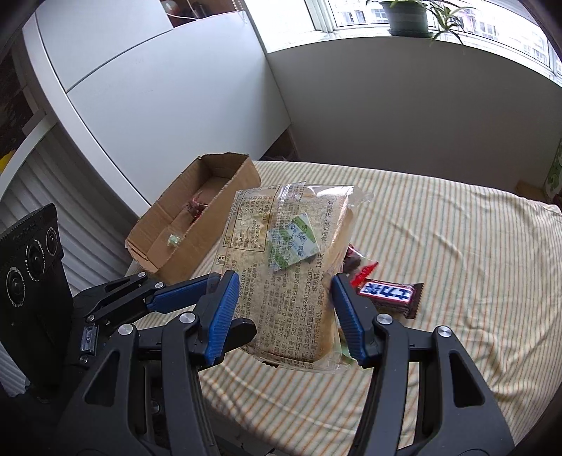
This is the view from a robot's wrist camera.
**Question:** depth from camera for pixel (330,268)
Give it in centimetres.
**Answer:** Pixel (330,268) sits about 11.1 cm away.

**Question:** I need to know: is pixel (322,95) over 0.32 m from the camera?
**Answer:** Yes

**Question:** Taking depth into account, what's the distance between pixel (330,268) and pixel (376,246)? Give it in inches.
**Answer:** Estimated: 6.6 in.

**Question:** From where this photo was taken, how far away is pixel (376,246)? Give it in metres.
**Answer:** It's 0.251 m away.

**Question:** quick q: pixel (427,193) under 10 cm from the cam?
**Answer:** No

